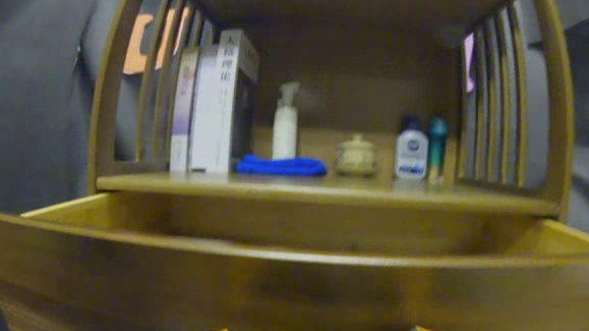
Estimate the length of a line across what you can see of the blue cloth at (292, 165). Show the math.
True size ≈ 14.0 cm
Opposite edges: (237, 163), (325, 167)
Size in the image = √((325 - 237)² + (167 - 163)²) = 88 px
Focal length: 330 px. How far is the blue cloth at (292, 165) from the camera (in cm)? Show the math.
Distance from the camera = focal length × true size / size in the image = 330 × 14.0 / 88 = 52.5 cm
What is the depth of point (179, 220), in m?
0.414
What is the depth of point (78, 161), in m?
0.879
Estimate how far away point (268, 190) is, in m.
0.306
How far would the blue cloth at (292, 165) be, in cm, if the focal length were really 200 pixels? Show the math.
Distance from the camera = focal length × true size / size in the image = 200 × 14.0 / 88 = 31.8 cm
